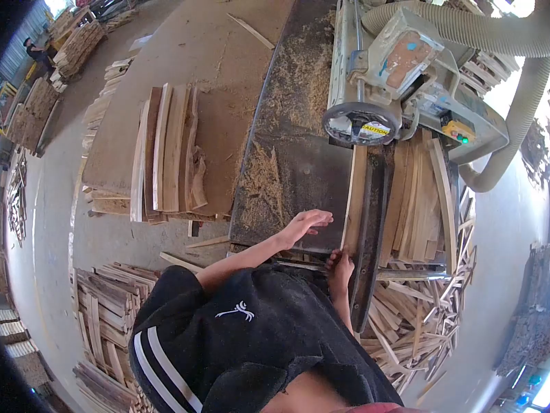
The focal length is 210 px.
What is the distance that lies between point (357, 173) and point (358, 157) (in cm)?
5.8

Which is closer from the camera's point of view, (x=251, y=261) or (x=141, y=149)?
(x=251, y=261)

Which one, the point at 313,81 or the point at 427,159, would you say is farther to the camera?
the point at 313,81

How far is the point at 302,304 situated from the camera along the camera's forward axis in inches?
13.08

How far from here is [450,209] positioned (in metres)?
0.56

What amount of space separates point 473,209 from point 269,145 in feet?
7.39

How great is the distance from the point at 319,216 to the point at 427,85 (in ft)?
1.62

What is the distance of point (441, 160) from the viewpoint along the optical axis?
54.2cm

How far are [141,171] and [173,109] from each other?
0.801 feet

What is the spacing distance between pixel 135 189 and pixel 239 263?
0.46 m

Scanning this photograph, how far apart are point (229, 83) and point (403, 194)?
0.78 meters

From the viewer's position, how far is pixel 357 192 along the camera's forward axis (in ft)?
2.07

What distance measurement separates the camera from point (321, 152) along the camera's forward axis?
67.5 cm

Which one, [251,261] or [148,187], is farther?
[148,187]

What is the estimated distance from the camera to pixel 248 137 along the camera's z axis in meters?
0.68

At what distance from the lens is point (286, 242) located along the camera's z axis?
509 millimetres

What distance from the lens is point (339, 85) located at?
1.772 feet

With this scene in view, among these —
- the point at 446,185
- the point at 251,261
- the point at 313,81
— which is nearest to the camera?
the point at 251,261

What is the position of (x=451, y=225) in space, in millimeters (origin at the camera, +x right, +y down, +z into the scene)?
(625, 75, 556)

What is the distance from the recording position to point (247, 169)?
66.1 cm

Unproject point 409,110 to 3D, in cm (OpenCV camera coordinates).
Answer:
(41.7, -30.3, 51.5)

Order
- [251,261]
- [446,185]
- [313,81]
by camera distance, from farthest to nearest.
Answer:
1. [313,81]
2. [446,185]
3. [251,261]

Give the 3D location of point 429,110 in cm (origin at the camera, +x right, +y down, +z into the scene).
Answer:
(54.5, -34.4, 54.8)
